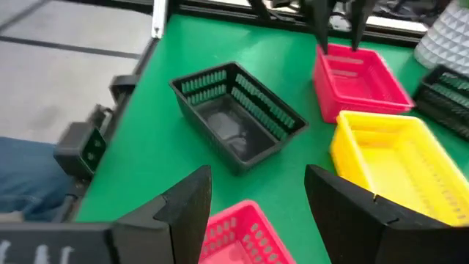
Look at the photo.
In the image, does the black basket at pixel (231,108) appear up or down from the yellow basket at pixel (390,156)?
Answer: up
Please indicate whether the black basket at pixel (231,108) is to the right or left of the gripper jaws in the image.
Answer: left
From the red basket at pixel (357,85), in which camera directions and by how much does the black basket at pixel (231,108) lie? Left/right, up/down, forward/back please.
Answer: left by 22.6 cm, down by 5.0 cm and back by 7.2 cm
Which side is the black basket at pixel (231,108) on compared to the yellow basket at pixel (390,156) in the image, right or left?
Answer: left
